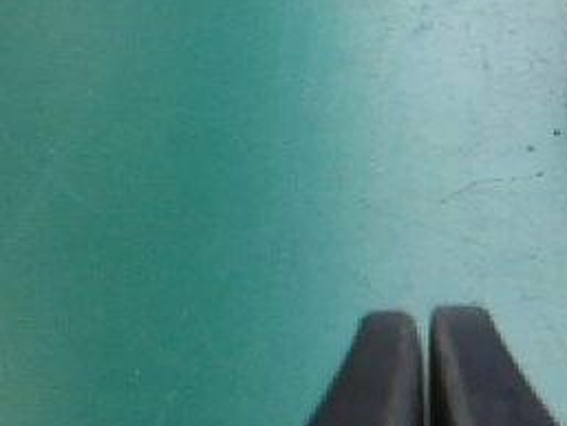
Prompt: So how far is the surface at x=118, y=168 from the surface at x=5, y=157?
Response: Approximately 1.6 inches

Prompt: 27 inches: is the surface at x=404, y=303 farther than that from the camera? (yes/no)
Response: No

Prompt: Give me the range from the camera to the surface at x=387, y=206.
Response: Approximately 14.4 inches

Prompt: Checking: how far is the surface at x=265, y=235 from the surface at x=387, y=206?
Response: Approximately 1.6 inches

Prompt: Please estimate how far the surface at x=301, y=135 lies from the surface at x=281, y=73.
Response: Approximately 1.4 inches

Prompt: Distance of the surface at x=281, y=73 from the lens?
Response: Approximately 16.5 inches

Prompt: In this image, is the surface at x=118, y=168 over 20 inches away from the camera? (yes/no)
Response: No

